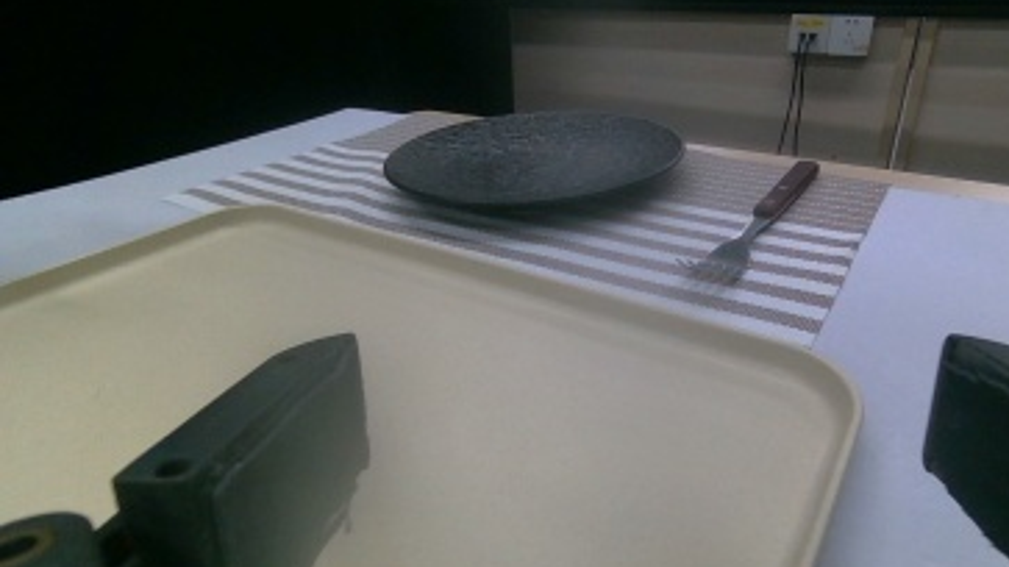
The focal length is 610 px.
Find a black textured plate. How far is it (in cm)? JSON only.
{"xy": [526, 159], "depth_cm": 44.4}
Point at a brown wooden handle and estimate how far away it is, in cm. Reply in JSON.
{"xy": [796, 182], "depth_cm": 38.8}
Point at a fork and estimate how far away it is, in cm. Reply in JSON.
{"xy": [721, 268], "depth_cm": 30.7}
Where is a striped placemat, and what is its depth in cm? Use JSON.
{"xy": [612, 243], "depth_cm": 33.8}
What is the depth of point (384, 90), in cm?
111.0
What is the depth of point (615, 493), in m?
0.182
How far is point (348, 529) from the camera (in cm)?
17.5
